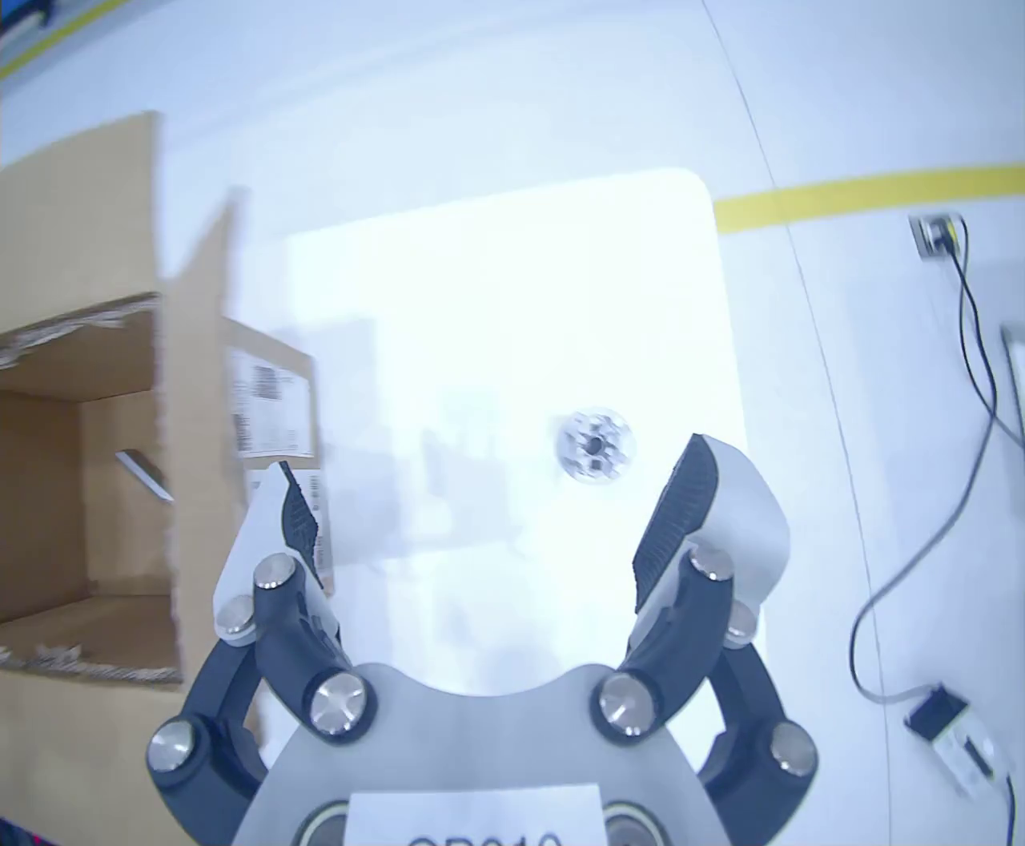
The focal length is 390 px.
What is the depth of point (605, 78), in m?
0.987
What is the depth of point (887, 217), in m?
0.850
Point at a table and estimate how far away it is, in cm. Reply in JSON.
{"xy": [497, 321], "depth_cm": 36.6}
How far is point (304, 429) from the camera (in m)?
0.356
